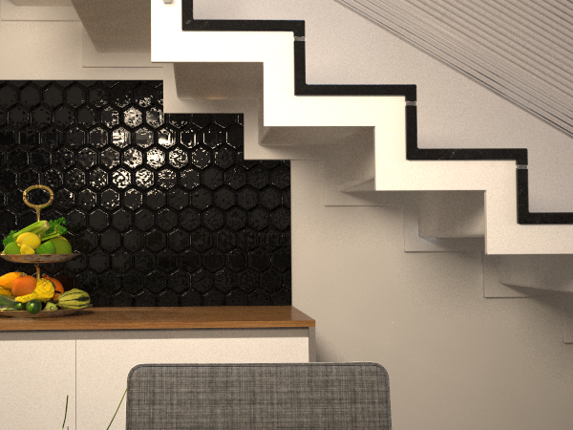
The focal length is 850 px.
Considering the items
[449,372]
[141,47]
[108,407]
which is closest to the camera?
[108,407]

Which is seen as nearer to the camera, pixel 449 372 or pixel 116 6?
pixel 116 6

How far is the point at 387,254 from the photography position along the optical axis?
315 cm

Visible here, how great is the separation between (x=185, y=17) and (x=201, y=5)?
3.13 feet

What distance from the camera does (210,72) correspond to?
2.59 metres

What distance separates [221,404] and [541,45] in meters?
1.38

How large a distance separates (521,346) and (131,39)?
180cm

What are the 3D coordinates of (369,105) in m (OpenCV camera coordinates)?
(0.22, -0.29, 2.25)

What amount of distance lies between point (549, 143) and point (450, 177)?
112 cm

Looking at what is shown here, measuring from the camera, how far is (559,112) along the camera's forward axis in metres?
2.25

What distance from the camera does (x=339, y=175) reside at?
3.09 m

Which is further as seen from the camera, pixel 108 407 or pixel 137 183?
pixel 137 183

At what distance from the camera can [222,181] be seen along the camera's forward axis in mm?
3077

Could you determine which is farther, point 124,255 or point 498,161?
point 124,255

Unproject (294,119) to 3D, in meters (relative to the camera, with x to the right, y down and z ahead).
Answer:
(0.02, -0.25, 2.23)

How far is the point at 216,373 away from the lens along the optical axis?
1.39 metres

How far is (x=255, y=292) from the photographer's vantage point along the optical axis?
3.08 metres

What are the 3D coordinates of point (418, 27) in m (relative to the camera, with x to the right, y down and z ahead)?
(0.34, -0.49, 2.22)

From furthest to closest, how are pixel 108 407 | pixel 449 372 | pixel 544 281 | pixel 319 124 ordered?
pixel 449 372, pixel 544 281, pixel 108 407, pixel 319 124

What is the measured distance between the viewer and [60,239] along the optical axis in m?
2.67

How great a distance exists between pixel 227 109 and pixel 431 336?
1.12 meters

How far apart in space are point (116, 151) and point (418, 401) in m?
1.44

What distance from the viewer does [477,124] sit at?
321 centimetres
